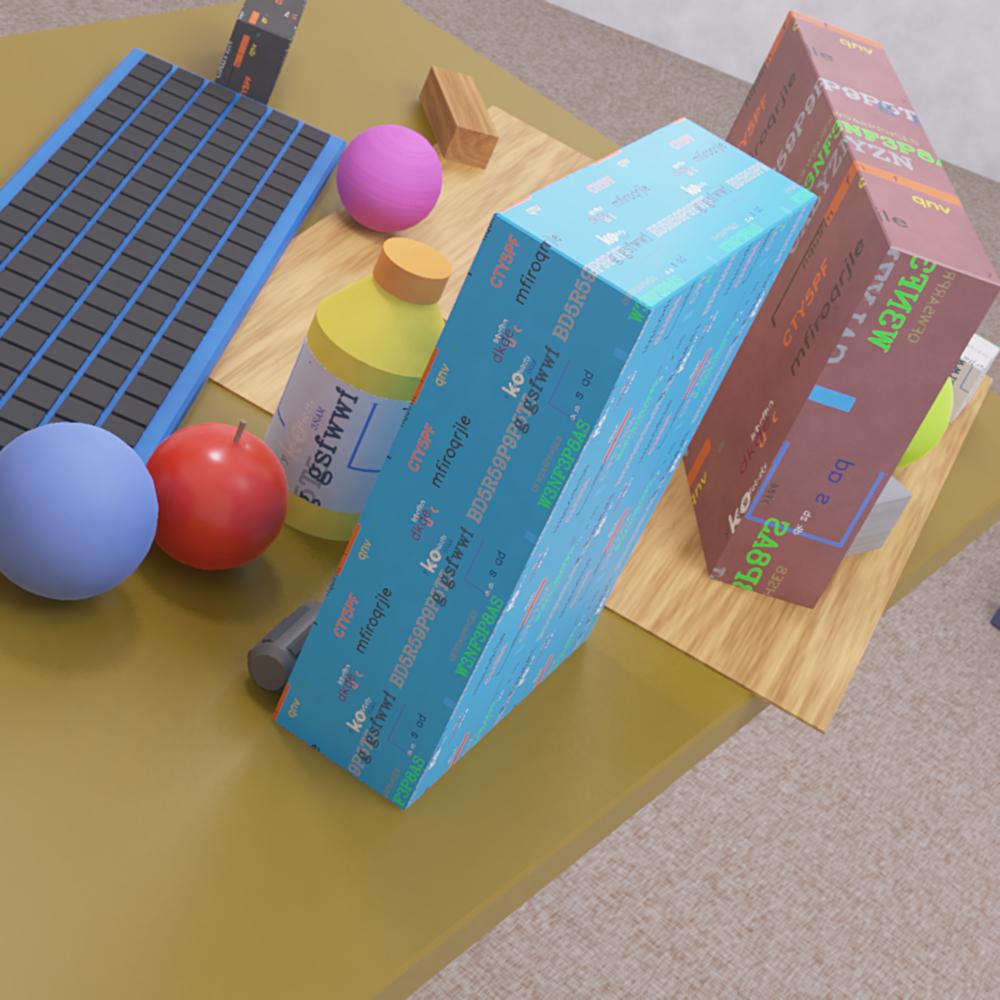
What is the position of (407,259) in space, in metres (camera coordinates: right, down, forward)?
(-0.038, -0.098, 0.919)

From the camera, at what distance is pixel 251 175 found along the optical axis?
1.18 metres

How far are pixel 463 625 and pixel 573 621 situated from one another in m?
0.13

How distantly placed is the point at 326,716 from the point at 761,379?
0.33 m

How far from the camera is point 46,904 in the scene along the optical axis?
730 mm

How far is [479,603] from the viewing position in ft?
2.59

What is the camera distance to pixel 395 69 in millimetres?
1416

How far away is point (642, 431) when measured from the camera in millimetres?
823

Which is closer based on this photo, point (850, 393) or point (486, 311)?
point (486, 311)

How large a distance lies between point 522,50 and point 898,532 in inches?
101.20

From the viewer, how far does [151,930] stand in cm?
73.8

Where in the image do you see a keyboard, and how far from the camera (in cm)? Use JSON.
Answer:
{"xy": [144, 248], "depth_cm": 107.0}

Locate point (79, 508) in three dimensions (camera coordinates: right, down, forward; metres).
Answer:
(-0.152, 0.003, 0.817)

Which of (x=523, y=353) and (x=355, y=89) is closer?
(x=523, y=353)

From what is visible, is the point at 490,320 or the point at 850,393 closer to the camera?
the point at 490,320

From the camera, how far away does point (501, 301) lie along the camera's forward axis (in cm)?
74.6

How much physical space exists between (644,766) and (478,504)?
18.9cm

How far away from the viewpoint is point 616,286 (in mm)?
726
